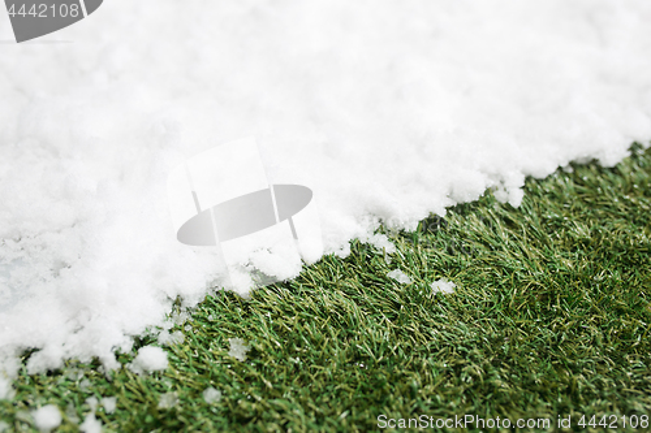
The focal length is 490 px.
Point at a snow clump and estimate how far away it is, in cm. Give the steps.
Pixel: (149, 360)
Edges: (128, 367), (166, 354)
Span in pixels = √((166 − 128)² + (367 − 354)²) = 40 px
Real span ≈ 2.8 cm
Distance = focal length × real span / span in pixels = 490 × 2.8 / 40 = 34.3 cm
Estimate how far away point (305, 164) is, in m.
0.441
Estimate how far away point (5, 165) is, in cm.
41.6
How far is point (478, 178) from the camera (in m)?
0.442
